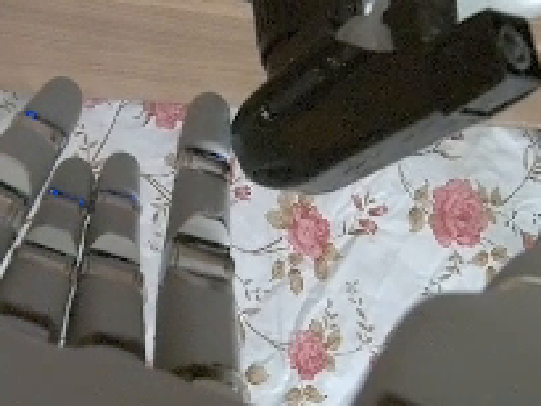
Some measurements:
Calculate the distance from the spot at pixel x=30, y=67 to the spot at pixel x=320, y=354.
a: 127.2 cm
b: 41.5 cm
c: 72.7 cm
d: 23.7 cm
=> b
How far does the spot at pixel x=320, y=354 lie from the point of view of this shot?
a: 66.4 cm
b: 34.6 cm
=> a
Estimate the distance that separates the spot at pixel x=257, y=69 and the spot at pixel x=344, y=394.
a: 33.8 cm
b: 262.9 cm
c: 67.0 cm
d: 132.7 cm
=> a
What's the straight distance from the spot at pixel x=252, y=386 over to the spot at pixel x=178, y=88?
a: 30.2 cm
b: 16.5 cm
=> a
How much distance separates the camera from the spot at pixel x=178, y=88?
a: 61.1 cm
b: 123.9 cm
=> a
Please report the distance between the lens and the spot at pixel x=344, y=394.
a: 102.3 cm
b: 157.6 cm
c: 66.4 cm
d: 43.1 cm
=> c
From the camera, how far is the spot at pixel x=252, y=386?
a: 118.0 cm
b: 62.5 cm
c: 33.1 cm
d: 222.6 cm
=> b
